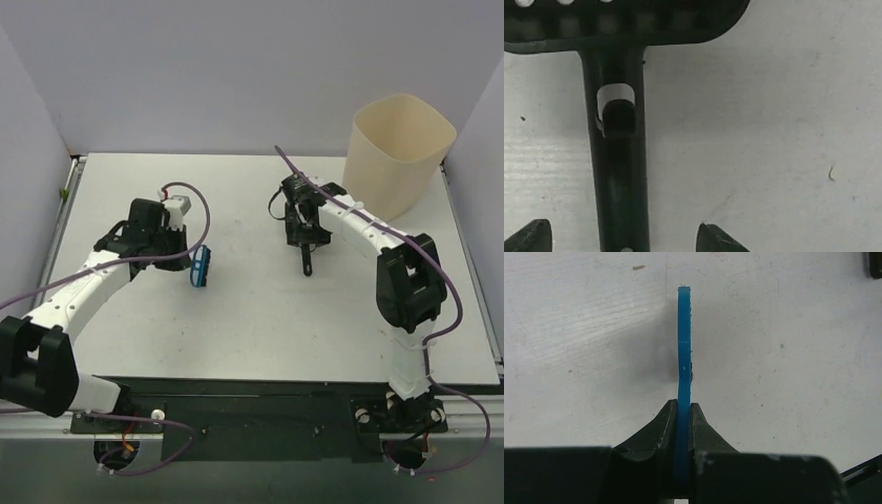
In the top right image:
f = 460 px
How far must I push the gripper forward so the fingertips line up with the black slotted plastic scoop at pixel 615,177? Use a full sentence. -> Projected onto the approach axis, the distance from the fingertips to the black slotted plastic scoop at pixel 615,177 comes to 0.041 m.
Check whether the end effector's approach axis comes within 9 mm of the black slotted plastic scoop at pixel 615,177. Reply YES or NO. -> NO
